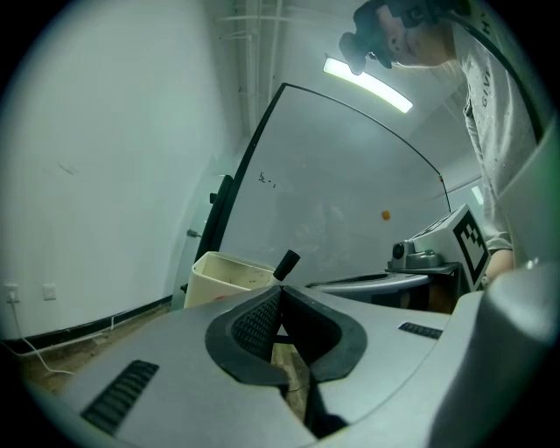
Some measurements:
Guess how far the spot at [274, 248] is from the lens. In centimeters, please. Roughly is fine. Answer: About 28 cm
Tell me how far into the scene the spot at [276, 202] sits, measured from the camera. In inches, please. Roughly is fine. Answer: About 12 in
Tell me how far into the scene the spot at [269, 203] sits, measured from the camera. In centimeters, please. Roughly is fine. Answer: About 30 cm
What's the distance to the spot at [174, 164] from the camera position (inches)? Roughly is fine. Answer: About 47 in
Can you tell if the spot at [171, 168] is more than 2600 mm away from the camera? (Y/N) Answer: N
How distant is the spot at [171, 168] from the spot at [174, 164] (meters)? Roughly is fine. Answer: About 0.06 m
